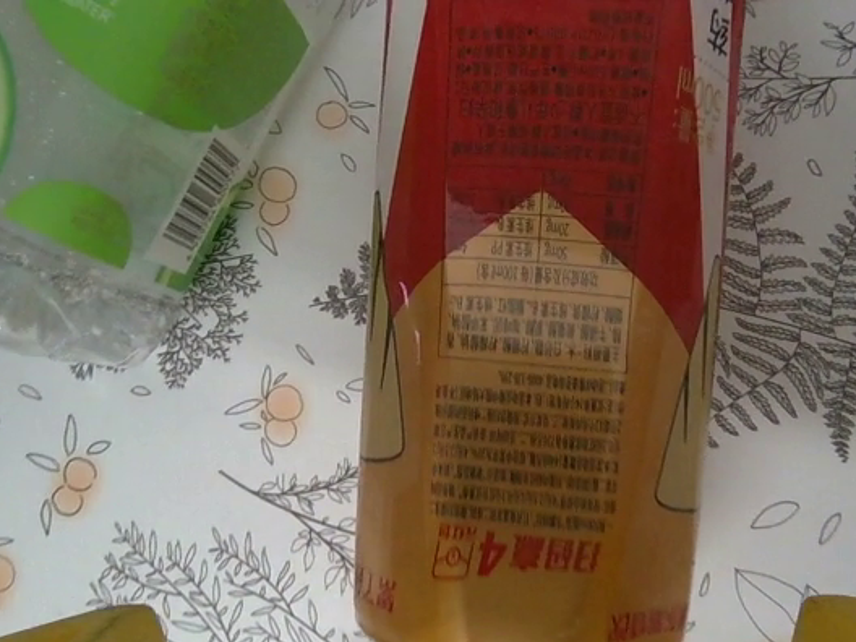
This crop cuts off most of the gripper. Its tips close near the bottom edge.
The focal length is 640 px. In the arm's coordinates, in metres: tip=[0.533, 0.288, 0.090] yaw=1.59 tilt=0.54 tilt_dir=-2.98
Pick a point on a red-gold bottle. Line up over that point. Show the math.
Red-gold bottle: pixel (540, 406)
Spot straight below the gripper: (482, 619)
Offset right in the picture ~ 0.011 m
Offset up in the picture ~ 0.034 m
Picture right, in the arm's axes = (cos(yaw), sin(yaw)) = (cos(1.59), sin(1.59)) = (-0.019, 1.000)
Picture up, in the arm's axes = (-sin(yaw), cos(yaw)) = (-1.000, -0.019)
Move = offset right * picture right + offset up * picture up = 0.011 * (-0.019, 1.000) + 0.034 * (-1.000, -0.019) = (-0.034, 0.010) m
Target = tip + move = (0.533, 0.288) + (-0.034, 0.010) = (0.499, 0.298) m
Length of the move = sqrt((-0.034)**2 + 0.010**2) = 0.035 m
Lined up before moving (within 0.02 m)? 0.035 >= 0.02, so no
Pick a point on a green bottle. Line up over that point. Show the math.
Green bottle: pixel (111, 130)
Spot straight below the gripper: (482, 619)
Offset right in the picture ~ -0.071 m
Offset up in the picture ~ 0.090 m
Picture right, in the arm's axes = (cos(yaw), sin(yaw)) = (cos(1.59), sin(1.59)) = (-0.019, 1.000)
Picture up, in the arm's axes = (-sin(yaw), cos(yaw)) = (-1.000, -0.019)
Move = offset right * picture right + offset up * picture up = -0.071 * (-0.019, 1.000) + 0.090 * (-1.000, -0.019) = (-0.089, -0.073) m
Target = tip + move = (0.533, 0.288) + (-0.089, -0.073) = (0.444, 0.215) m
Length of the move = sqrt((-0.089)**2 + (-0.073)**2) = 0.115 m
Lined up before moving (within 0.02 m)? 0.115 >= 0.02, so no
